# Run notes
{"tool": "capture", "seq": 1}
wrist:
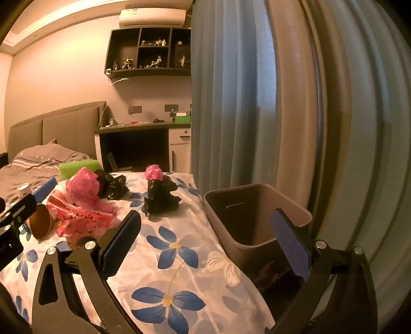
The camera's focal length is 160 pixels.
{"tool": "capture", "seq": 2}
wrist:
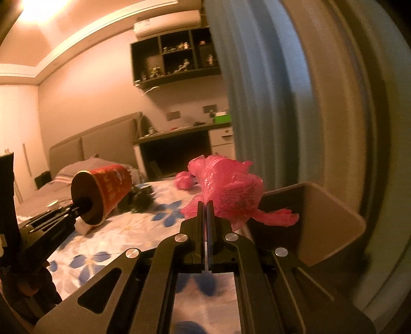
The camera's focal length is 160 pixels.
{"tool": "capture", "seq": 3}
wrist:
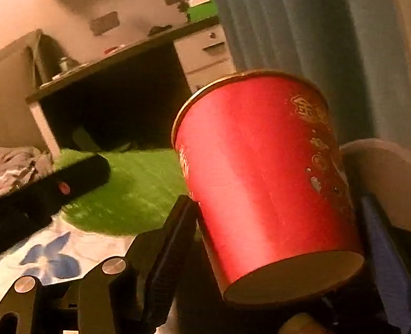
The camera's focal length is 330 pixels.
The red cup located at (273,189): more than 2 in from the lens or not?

Yep.

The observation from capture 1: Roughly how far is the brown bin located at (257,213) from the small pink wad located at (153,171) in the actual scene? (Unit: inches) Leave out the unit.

15.1

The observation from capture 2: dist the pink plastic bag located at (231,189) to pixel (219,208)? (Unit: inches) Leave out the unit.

0.7

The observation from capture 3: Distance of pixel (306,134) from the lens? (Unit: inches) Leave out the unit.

4.2

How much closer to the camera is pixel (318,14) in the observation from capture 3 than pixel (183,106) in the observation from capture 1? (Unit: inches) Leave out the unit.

55.7

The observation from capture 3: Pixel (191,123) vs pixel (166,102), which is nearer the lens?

pixel (191,123)

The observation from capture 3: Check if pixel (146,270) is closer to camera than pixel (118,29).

Yep.

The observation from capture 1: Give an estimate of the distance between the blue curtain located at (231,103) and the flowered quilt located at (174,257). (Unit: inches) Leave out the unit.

29.3

